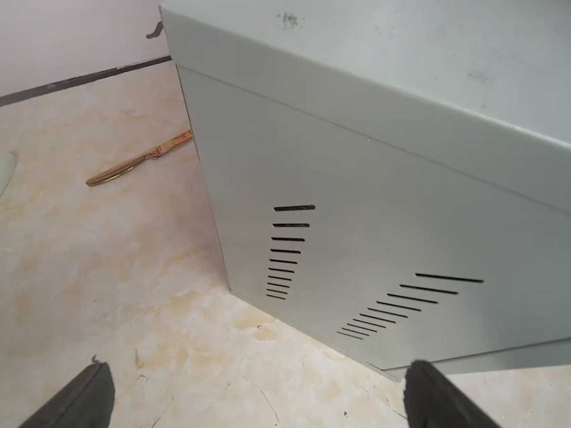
> When you look at this photo, can you tell me which of the two, the point at x=563, y=76 or the point at x=350, y=169, is positioned farther away from the camera that took it? Tell me briefly.
The point at x=350, y=169 sits farther back.
> what is distance of the point at x=514, y=230 to the camera
Answer in cm. Tell me briefly.
About 11.6 cm.
> What depth does the camera see the point at x=567, y=209 at, in cm? Tell me briefly.
It's roughly 10.0 cm from the lens.
> distance from camera to the point at x=25, y=123, in cm? Tell me briefly.
Roughly 49.0 cm.
